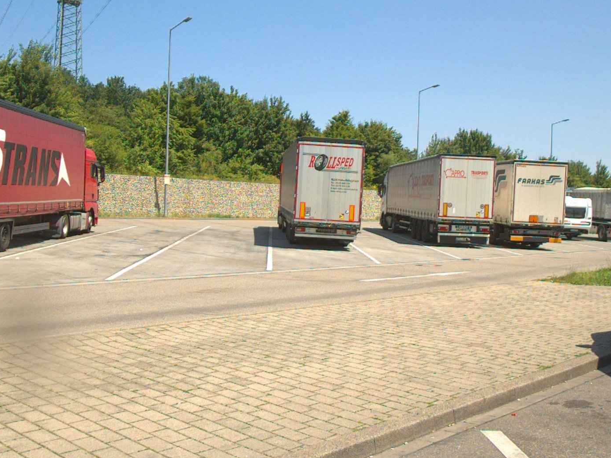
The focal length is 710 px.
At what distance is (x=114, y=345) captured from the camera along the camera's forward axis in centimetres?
719

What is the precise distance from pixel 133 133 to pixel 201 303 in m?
41.7

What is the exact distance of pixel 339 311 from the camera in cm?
989

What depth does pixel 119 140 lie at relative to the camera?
50.3m

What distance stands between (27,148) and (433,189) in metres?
18.6

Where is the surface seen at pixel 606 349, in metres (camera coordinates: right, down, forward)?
(3.32, 1.27, 7.98)

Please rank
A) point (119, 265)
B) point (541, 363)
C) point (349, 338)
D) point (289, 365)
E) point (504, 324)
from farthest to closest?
1. point (119, 265)
2. point (504, 324)
3. point (349, 338)
4. point (541, 363)
5. point (289, 365)

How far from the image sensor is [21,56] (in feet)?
143

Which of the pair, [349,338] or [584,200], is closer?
[349,338]

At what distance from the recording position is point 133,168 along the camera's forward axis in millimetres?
49483

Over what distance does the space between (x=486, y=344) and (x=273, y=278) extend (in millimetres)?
8926

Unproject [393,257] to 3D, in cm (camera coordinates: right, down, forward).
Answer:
(308, 93, 2508)

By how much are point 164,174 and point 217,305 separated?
134ft

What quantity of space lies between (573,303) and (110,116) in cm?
4395

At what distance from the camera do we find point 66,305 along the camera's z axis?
1104 cm

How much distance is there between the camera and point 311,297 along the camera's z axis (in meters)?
12.4

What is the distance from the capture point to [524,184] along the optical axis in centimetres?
3338

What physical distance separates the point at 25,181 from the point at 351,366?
17184 mm

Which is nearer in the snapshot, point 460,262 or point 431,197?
point 460,262

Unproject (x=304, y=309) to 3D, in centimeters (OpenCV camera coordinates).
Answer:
(-1, 107, 997)

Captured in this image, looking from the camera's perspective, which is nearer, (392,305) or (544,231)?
(392,305)

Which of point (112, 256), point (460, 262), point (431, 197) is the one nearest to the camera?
point (112, 256)

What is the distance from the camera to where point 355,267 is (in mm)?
20599
